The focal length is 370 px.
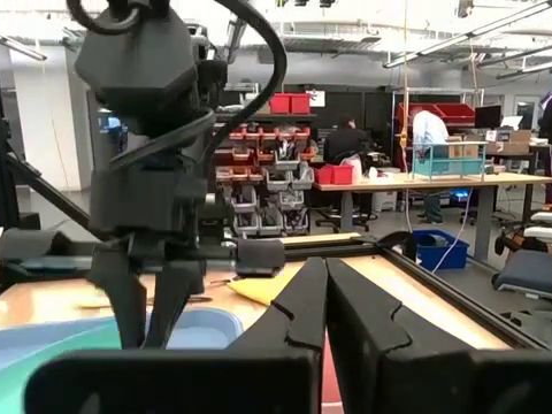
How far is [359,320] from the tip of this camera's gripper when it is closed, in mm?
42

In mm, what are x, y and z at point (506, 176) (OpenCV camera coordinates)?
(1746, -231, 2747)

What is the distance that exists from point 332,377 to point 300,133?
194.1cm

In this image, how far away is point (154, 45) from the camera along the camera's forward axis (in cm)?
20.5

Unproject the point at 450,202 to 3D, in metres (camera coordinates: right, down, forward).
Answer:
(1.837, -0.042, 3.851)

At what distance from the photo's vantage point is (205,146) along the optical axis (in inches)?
9.42

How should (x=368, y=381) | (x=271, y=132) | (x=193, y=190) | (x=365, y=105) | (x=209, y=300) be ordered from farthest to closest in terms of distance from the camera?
1. (x=365, y=105)
2. (x=271, y=132)
3. (x=209, y=300)
4. (x=193, y=190)
5. (x=368, y=381)

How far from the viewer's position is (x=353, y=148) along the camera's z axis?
2.615 m

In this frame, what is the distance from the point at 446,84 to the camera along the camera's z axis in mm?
4801

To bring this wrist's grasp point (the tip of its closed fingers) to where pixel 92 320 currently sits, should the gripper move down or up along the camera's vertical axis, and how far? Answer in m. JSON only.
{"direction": "down", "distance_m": 0.133}

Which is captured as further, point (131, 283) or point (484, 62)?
point (484, 62)

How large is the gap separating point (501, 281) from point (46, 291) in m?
1.791

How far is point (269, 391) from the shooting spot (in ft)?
0.112

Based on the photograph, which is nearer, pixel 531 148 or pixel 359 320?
pixel 359 320

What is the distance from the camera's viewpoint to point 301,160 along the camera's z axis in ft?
7.306

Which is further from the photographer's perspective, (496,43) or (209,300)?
(496,43)

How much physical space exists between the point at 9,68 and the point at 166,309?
537.6 cm

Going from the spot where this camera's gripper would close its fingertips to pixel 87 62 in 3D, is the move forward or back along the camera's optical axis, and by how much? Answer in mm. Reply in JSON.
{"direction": "forward", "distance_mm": 87}

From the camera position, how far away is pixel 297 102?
2.245 m

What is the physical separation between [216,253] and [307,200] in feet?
7.075

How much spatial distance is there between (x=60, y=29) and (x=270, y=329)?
5.463 meters

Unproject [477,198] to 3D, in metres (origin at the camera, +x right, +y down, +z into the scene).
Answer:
(1.726, -0.074, 3.114)

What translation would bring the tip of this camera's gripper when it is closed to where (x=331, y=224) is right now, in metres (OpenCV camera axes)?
(0.397, 0.112, 2.609)

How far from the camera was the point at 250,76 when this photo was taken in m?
4.205

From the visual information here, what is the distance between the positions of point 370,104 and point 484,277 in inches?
95.68

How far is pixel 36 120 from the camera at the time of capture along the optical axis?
4.515 metres

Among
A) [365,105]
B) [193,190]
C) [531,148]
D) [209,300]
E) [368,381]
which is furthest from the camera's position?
[365,105]
